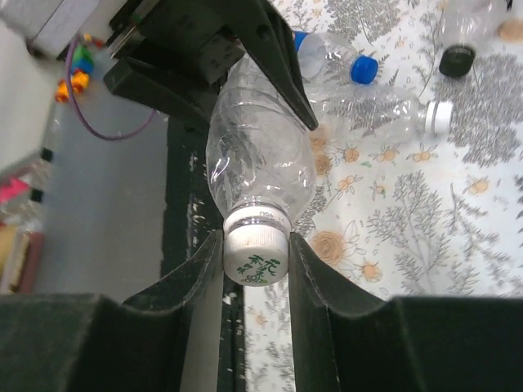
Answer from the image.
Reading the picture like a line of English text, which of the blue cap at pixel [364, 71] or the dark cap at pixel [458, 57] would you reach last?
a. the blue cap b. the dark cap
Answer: b
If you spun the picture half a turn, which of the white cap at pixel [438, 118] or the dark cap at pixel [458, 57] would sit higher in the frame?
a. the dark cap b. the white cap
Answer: b
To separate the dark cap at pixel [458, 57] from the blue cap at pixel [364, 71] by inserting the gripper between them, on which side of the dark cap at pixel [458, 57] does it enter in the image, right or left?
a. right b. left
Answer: b
